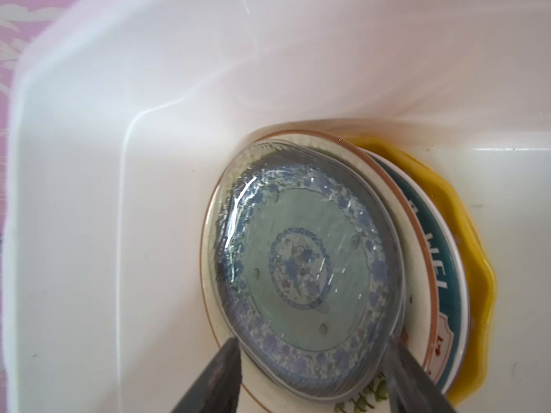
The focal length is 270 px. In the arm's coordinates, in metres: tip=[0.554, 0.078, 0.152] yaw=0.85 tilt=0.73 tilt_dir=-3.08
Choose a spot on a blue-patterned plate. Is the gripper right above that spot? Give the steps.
Blue-patterned plate: pixel (299, 264)
Going straight down, the gripper lands at: (377, 298)
Gap right in the image ≈ -0.061 m
Gap up in the image ≈ 0.010 m
Image right, in the arm's axes = (cos(yaw), sin(yaw)) = (cos(0.85), sin(0.85)) = (0.660, 0.751)
Image up, in the arm's axes = (-sin(yaw), cos(yaw)) = (-0.751, 0.660)
Move = gap right · image right + gap up · image up = -0.061 · (0.660, 0.751) + 0.010 · (-0.751, 0.660) = (-0.048, -0.039) m
Target = tip + move = (0.554, 0.078) + (-0.048, -0.039) = (0.506, 0.039) m
Distance to move = √((-0.048)² + (-0.039)²) = 0.062 m
Lined up (within 0.02 m)? 0.062 ≥ 0.02, so no
